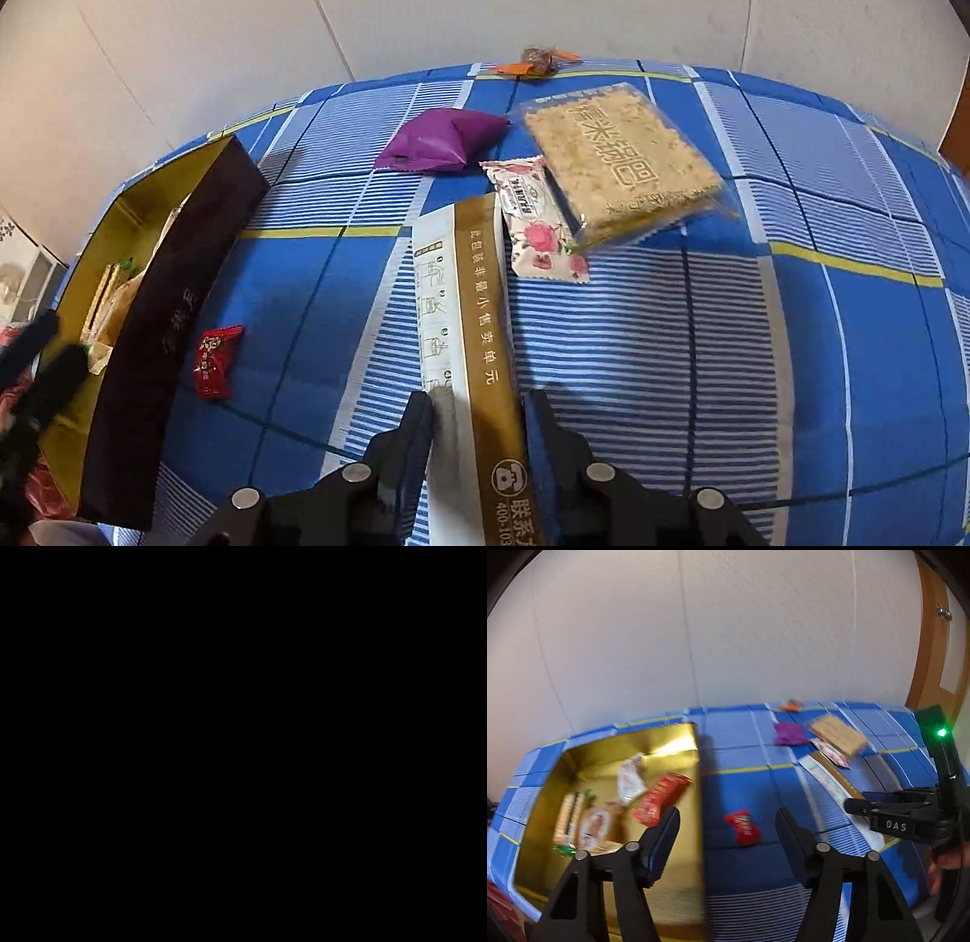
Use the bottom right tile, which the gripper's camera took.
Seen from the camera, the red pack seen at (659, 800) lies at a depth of 20 cm.
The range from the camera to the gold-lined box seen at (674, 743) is 28 cm.
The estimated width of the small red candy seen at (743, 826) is 2 cm.
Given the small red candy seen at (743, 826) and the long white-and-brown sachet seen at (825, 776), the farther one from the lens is the long white-and-brown sachet.
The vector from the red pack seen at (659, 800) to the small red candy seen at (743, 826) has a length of 10 cm.
